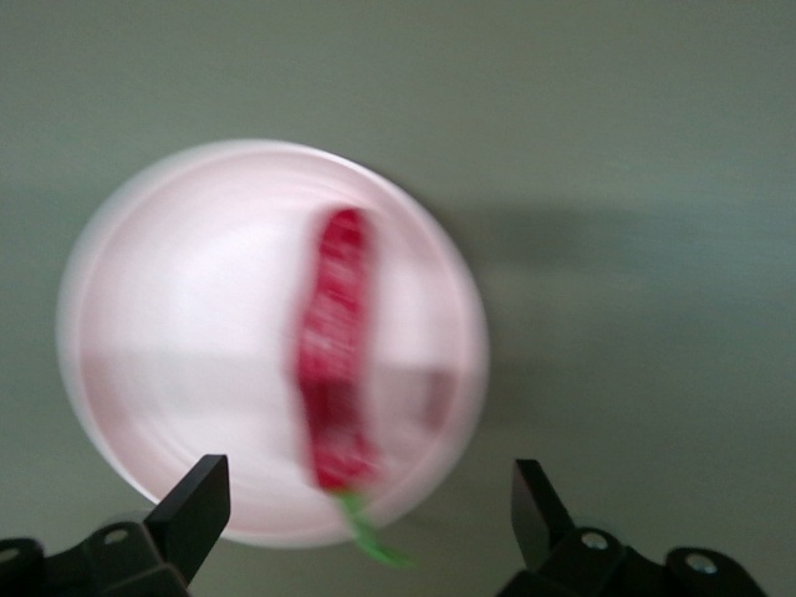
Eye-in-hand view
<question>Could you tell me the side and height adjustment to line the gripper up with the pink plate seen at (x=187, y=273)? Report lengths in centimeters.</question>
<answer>To aim the arm at the pink plate, jog it 9.9 centimeters left and 7.1 centimeters up.</answer>
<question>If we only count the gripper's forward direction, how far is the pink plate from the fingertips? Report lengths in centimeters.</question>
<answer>The along-axis distance from the fingertips to the pink plate works out to 8.6 centimeters.</answer>
